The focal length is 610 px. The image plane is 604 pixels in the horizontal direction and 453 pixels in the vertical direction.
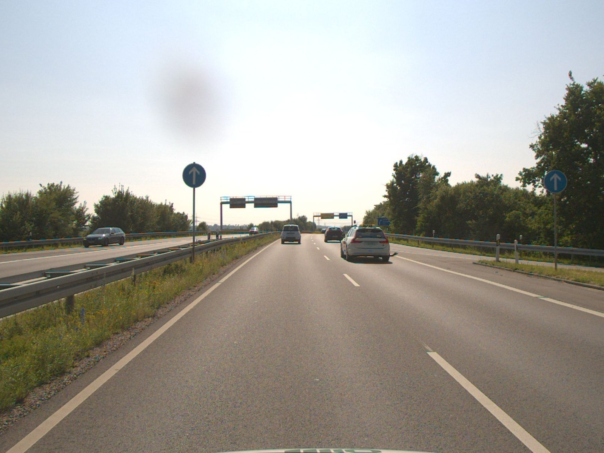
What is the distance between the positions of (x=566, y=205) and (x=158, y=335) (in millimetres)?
31457

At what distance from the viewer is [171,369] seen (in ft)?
21.0

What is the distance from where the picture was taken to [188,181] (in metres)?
19.8

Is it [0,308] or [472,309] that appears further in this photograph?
[472,309]

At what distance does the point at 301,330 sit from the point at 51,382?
374cm

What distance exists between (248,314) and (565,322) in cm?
517

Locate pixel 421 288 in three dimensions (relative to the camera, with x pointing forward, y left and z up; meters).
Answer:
(14.71, -2.88, -1.43)

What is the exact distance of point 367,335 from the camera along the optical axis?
8434 mm

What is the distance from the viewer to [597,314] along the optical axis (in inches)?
422

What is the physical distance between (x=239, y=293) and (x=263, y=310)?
278 centimetres

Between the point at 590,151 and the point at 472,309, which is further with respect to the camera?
the point at 590,151

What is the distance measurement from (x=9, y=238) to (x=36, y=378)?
1997 inches

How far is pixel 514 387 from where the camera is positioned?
5.82 m

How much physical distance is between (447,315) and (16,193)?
5084 cm

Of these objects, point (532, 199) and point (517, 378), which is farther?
point (532, 199)

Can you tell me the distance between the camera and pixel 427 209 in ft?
184

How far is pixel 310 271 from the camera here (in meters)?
19.6

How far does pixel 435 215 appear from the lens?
5438cm

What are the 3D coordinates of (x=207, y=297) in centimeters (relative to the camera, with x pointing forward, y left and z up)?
(1264, 195, -140)

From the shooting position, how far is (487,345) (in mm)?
7873

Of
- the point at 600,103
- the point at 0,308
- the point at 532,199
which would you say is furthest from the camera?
the point at 532,199

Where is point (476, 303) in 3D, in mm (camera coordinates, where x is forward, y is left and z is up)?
(12159, -3477, -1455)

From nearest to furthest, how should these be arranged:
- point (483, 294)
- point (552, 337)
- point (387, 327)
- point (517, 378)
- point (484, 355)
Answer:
1. point (517, 378)
2. point (484, 355)
3. point (552, 337)
4. point (387, 327)
5. point (483, 294)
